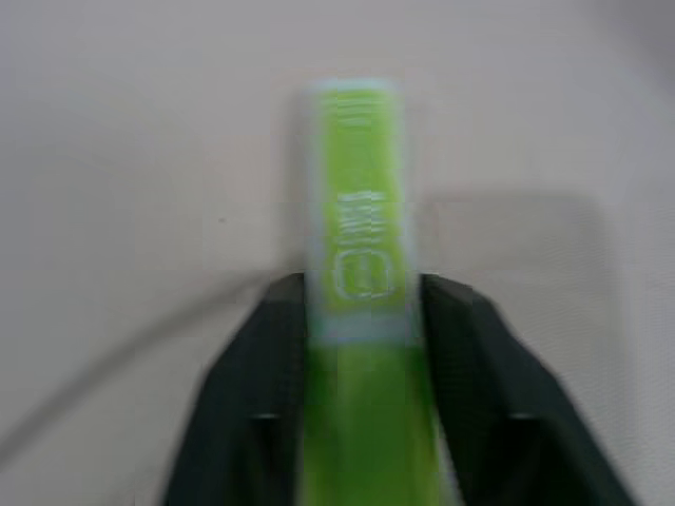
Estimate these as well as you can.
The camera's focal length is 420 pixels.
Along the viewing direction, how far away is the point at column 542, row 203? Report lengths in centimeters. 11.0 cm
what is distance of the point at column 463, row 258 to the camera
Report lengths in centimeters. 10.0 cm
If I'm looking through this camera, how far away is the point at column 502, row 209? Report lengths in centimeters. 10.7 cm
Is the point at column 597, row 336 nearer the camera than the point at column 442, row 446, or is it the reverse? The point at column 442, row 446
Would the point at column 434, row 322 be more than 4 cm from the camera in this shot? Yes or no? Yes
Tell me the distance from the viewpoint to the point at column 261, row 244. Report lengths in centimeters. 9.9 cm
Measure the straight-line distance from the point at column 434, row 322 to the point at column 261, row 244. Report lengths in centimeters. 4.4 cm
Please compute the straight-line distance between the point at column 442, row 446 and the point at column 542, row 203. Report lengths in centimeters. 6.8 cm
